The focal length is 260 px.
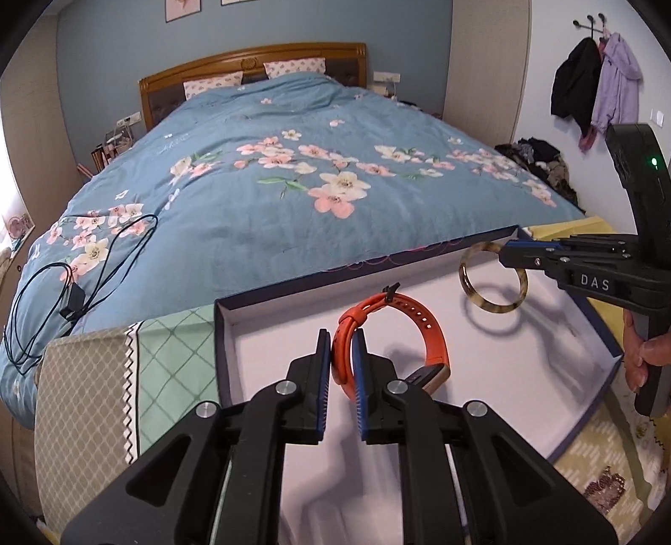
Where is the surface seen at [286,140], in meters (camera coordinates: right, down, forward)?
(-0.132, -0.355, 0.632)

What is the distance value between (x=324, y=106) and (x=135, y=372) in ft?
4.592

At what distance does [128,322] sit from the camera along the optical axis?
0.256m

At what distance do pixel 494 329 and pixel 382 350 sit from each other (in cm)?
9.6

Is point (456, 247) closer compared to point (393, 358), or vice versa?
point (393, 358)

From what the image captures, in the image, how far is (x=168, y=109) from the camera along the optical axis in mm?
1364

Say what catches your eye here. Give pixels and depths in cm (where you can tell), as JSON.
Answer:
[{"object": "orange wristband", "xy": [429, 332], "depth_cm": 13.7}, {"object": "bangle", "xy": [491, 301]}, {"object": "blue floral bed", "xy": [294, 180], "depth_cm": 43.1}, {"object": "black cable", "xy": [62, 286]}, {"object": "white floor", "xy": [518, 361], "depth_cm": 15.6}]

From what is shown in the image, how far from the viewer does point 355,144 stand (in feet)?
2.338

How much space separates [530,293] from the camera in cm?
20.2

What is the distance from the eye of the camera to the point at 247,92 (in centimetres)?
129.6

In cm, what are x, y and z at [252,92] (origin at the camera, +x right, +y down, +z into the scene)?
(-52.9, -113.3, 130.0)

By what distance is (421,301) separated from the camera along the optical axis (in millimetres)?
198

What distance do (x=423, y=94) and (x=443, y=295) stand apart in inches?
99.15

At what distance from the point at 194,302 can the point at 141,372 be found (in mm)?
148

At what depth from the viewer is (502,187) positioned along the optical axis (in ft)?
1.781

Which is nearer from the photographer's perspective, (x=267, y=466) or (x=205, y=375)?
(x=267, y=466)

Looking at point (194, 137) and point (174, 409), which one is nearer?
point (174, 409)

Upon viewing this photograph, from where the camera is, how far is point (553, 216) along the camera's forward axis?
1.548 feet
